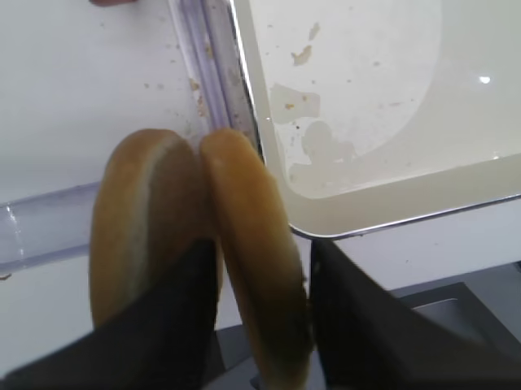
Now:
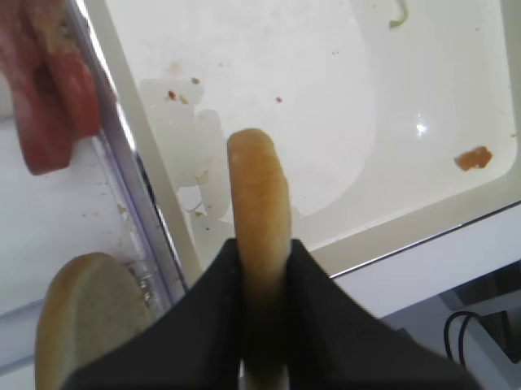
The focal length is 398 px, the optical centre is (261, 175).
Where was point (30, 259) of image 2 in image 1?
[79, 133]
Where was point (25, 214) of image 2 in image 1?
[76, 73]
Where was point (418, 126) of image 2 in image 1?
out of view
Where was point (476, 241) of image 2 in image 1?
out of view
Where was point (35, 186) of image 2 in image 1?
[89, 37]
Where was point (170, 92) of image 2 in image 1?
out of view
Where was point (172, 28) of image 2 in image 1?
out of view
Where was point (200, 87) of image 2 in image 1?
out of view
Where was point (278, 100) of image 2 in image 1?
out of view
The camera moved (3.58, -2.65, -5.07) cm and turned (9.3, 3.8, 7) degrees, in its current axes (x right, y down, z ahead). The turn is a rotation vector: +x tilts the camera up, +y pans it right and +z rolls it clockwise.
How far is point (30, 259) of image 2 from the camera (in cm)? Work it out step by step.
In image 1: (79, 133)
Lens distortion: small
Corrected for the turn = (79, 133) rotated by (-9.3, -3.8, -7) degrees = (46, 222)
Parallax in y = 222 - 259 = -37 px
Pixels from centre = 222 - 175 = 47 px
Depth = (focal length · move down - pixels from centre · move ahead) / parallax = (398 · (-2.65) - 47 · (-5.07)) / (-37) = (-1054.7 - (-238.29)) / (-37) = -816.41 / (-37) = 22.1 cm
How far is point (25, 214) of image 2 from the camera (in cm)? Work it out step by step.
In image 1: (76, 73)
Lens distortion: small
Corrected for the turn = (76, 73) rotated by (-9.3, -3.8, -7) degrees = (40, 162)
Parallax in y = 162 - 214 = -52 px
Pixels from centre = 162 - 175 = -13 px
Depth = (focal length · move down - pixels from centre · move ahead) / parallax = (398 · (-2.65) - (-13) · (-5.07)) / (-52) = (-1054.7 - 65.91) / (-52) = -1120.61 / (-52) = 21.6 cm
